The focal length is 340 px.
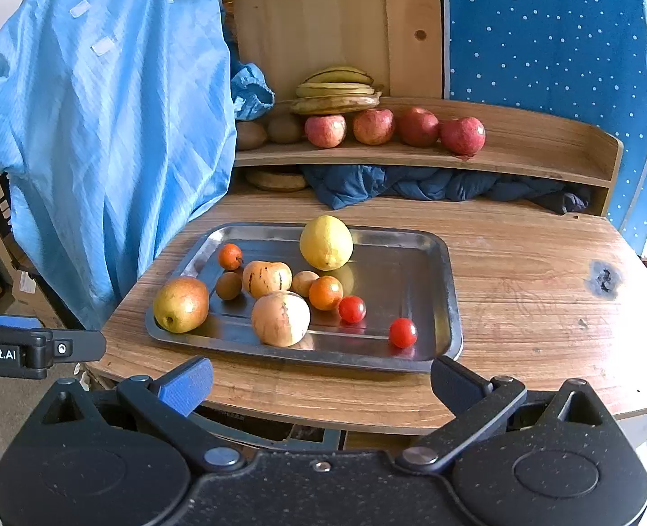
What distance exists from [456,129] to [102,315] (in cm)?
58.3

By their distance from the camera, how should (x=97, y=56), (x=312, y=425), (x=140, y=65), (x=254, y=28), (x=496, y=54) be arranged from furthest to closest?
(x=254, y=28) > (x=496, y=54) > (x=140, y=65) > (x=97, y=56) > (x=312, y=425)

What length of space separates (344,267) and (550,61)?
0.49m

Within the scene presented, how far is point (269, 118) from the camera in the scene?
53.3cm

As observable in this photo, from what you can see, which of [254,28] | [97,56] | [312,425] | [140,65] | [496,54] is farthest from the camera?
[254,28]

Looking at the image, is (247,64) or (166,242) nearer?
(166,242)

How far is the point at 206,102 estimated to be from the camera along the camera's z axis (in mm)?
461

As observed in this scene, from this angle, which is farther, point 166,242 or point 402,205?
point 402,205

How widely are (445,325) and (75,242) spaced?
0.45m

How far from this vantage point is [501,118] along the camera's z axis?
48.2 centimetres

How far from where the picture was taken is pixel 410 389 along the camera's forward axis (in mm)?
250

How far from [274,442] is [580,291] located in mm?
385

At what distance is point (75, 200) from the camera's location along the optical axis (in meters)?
0.34

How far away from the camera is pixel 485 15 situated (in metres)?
0.38

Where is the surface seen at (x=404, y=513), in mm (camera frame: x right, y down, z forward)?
(12, 38, 40)

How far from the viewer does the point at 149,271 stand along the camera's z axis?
398mm

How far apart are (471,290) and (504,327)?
5.7 centimetres

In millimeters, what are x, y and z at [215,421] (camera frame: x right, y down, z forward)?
(-121, 176, 338)

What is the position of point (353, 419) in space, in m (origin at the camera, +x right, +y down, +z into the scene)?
(0.022, 0.116, 0.233)

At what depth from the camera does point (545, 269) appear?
0.35 m

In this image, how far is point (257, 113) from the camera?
51.5 centimetres

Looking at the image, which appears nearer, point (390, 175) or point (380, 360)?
point (380, 360)

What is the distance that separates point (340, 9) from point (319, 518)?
1.984 feet
